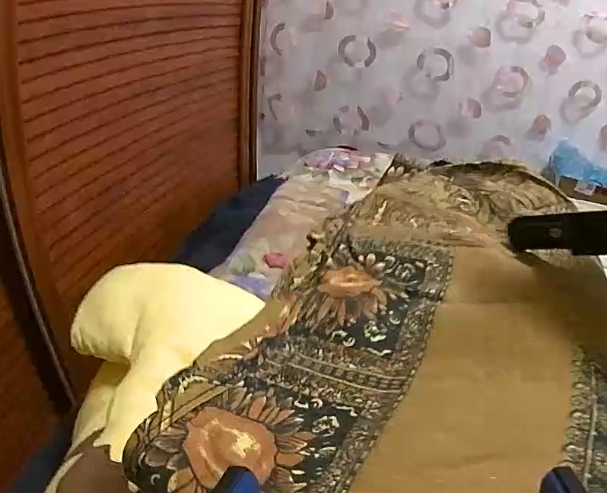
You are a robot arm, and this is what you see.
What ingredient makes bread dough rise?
Yeast
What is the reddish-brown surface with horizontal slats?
A wooden panel, possibly a wardrobe door
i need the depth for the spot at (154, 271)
The spot at (154, 271) is at a depth of 390 millimeters.
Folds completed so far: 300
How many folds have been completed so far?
300 folds
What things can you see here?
A brown floral cloth, a soft pale yellow item, a light flowered fabric, dark blue fabric, a slatted wooden panel, patterned wallpaper, a black object, something blue at the right and blue gripper tips.
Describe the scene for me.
A large brown cloth with dark floral borders is spread over what looks like a bed, with other soft fabrics around it. A reddish-brown slatted wooden panel stands on the left, and the wall behind is covered in pale wallpaper with rings and dots. The tips of a gripper show at the bottom edge.
